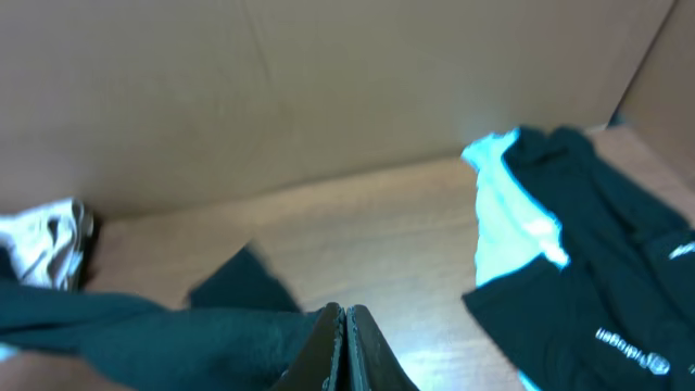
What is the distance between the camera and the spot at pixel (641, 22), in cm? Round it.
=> 57 centimeters
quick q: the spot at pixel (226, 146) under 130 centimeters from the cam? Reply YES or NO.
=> YES
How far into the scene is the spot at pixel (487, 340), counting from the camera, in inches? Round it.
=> 20 inches
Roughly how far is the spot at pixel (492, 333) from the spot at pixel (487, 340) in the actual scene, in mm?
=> 13 millimeters
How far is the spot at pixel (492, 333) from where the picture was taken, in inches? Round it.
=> 20 inches
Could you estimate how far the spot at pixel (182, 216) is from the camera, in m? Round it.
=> 0.78 meters
